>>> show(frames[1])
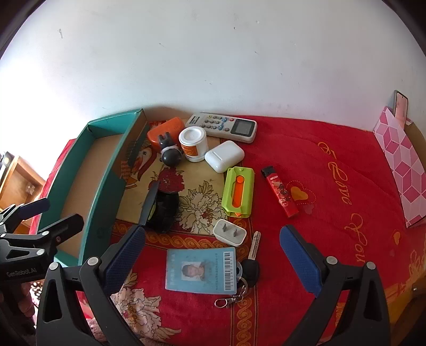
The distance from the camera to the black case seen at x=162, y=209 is 229 mm.
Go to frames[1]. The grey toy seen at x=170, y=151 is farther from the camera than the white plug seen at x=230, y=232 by 78 mm.
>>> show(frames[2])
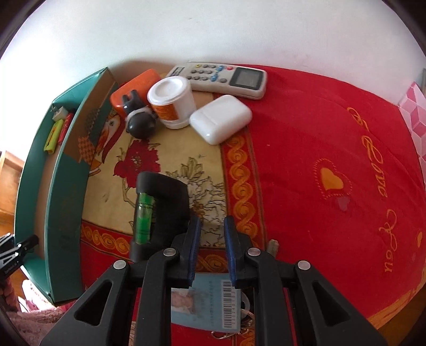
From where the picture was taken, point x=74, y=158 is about 143 mm away.
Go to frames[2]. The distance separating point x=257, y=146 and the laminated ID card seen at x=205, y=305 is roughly 152 mm.
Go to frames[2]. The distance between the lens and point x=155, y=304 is 45 mm.
